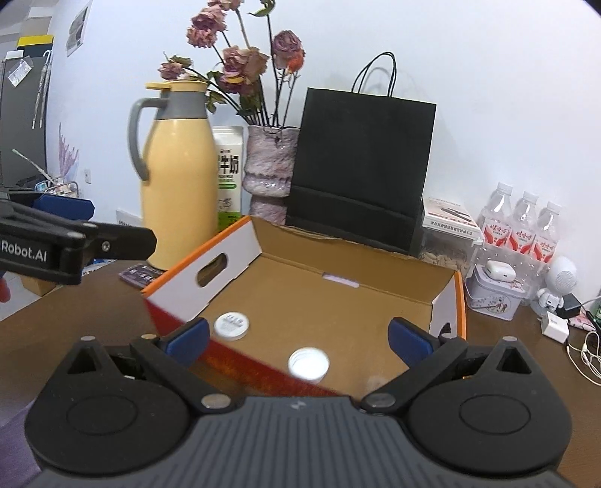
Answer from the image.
Question: Which one is closer up, the spot at (187,195) or the open orange cardboard box @ (459,297)?
Answer: the open orange cardboard box @ (459,297)

Question: distance from the milk carton @ (227,180) to the spot at (263,370)?
Answer: 0.445 m

Question: Estimate the camera's range to the tin @ (495,293).
Answer: 0.404 m

Question: What depth would a depth sensor at the camera report for the milk carton @ (227,180)?
Answer: 0.568 m

Question: What's the depth of the spot at (327,282) in this frame?
Answer: 0.420 m

Question: What's the distance from my viewpoint to the spot at (261,224)?
Answer: 0.441 m

